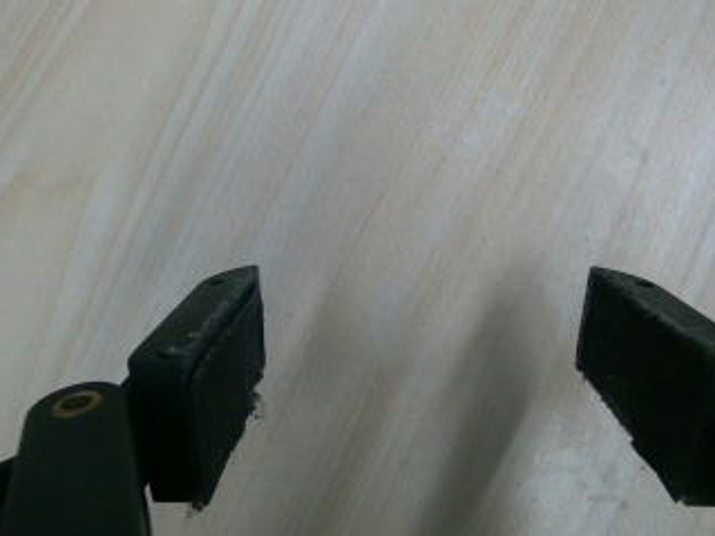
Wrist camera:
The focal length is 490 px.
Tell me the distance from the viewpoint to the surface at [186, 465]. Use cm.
7.0 cm
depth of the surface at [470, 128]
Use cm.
12.8 cm
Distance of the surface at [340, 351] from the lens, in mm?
125 mm
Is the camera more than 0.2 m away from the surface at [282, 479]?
No
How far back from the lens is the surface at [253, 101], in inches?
5.3 in
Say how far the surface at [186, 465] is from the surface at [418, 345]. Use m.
0.067 m
